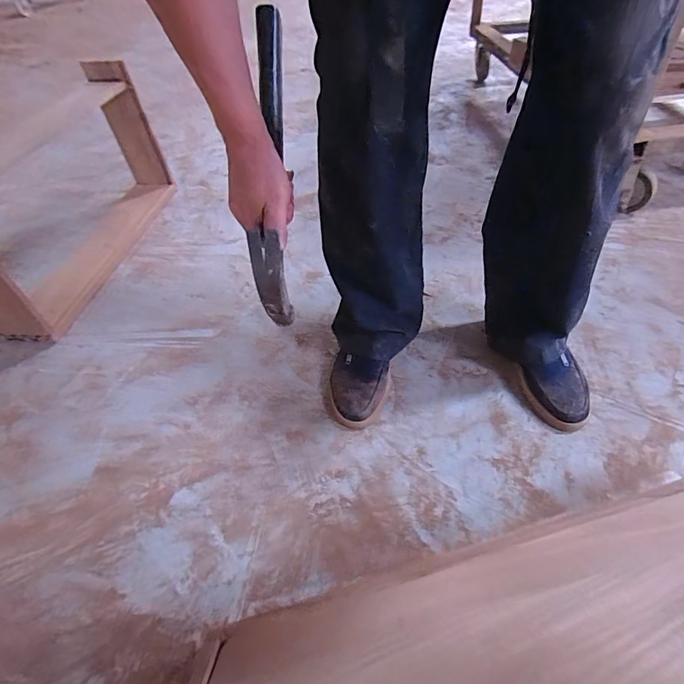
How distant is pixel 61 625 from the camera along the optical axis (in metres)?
0.527

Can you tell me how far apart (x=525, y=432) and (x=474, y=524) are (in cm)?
16.8

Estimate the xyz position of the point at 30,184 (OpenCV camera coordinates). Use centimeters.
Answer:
(-97.0, -49.3, 144.6)

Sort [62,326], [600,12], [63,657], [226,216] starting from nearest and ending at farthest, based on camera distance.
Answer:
1. [600,12]
2. [63,657]
3. [62,326]
4. [226,216]

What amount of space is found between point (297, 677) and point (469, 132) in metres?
1.488

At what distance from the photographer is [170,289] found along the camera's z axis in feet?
3.151

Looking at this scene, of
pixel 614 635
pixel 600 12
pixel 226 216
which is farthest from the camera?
pixel 226 216

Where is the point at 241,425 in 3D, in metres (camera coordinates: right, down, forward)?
(-0.160, 0.138, 0.701)

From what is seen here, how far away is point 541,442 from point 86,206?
55.43 inches

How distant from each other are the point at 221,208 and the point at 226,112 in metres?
0.785

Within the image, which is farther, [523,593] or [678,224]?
[678,224]

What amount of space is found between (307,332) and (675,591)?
0.656 meters

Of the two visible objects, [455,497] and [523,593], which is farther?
[455,497]

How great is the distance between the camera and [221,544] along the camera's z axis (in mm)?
571

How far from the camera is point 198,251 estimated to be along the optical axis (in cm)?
104.9

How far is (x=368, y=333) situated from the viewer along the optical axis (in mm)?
689

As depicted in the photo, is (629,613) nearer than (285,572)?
Yes

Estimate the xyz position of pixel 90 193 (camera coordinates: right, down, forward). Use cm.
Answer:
(-77.6, -46.2, 141.3)

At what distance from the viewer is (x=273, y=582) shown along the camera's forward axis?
52.6cm

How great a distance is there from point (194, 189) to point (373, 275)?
3.042ft

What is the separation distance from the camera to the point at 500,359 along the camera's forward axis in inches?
28.31

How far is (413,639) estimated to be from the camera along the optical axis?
34.6 centimetres

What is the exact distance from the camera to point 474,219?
1048 mm
